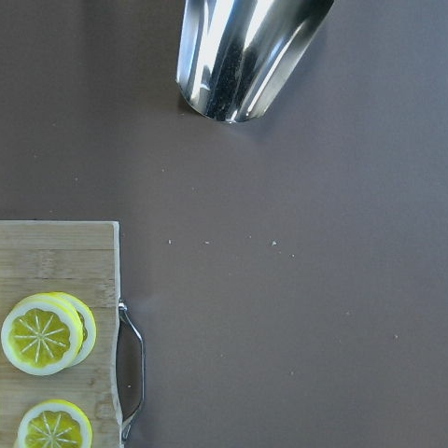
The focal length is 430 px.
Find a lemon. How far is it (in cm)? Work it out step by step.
Position in the image: (55, 424)
Edges: (20, 423), (90, 423)
Span in the image = 90 - 20 = 70 px
Real span ≈ 5.4 cm
Distance = focal length * real span / span in the image = 430 * 5.4 / 70 = 33.2 cm
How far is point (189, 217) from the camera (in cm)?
33.7
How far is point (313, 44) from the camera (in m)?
0.322
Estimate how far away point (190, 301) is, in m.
0.344
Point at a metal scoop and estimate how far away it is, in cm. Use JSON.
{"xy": [242, 46], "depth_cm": 30.2}
